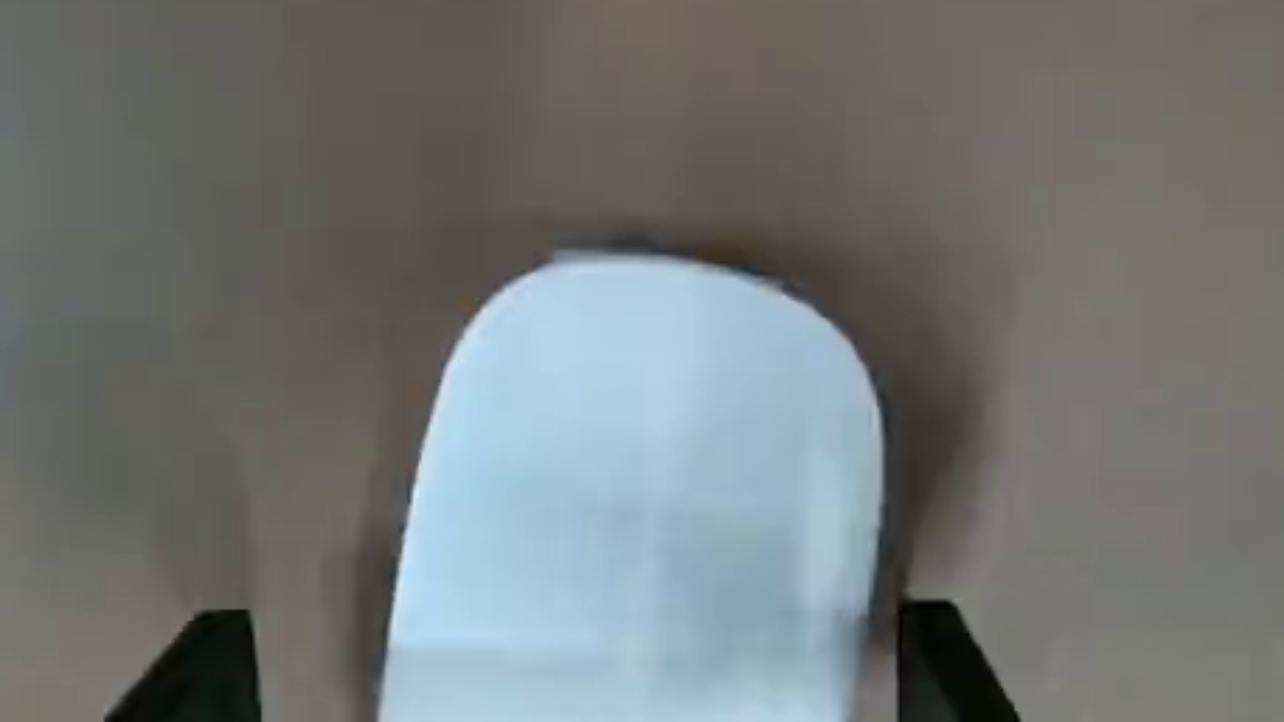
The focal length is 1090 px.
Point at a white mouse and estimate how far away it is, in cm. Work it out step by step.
Position in the image: (633, 585)
Edge pixels: (399, 562), (864, 627)
Size in pixels = sqrt((864 - 399)^2 + (627 - 562)^2) = 470 px
Real size ≈ 5.8 cm
Depth = focal length * real size / size in pixels = 1090 * 5.8 / 470 = 13.5 cm
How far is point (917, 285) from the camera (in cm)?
14.4
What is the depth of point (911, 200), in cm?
14.2
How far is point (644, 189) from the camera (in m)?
0.143
